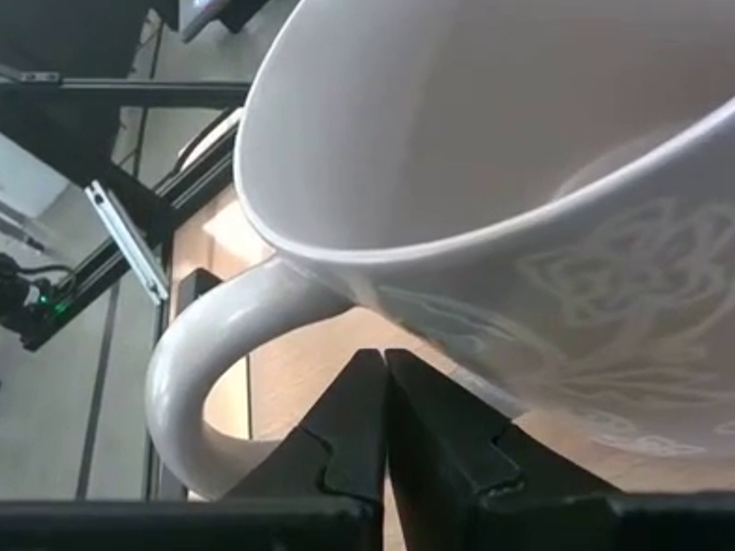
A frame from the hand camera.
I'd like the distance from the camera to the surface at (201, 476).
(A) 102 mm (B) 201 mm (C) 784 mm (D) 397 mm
(A) 102 mm

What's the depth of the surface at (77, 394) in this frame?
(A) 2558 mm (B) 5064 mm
(A) 2558 mm

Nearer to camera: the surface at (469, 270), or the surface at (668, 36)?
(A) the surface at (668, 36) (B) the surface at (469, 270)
(B) the surface at (469, 270)

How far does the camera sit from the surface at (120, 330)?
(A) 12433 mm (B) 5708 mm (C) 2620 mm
(C) 2620 mm

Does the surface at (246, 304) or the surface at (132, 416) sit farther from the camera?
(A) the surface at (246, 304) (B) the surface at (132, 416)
(B) the surface at (132, 416)

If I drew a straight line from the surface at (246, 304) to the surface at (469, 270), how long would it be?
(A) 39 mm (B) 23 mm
(A) 39 mm

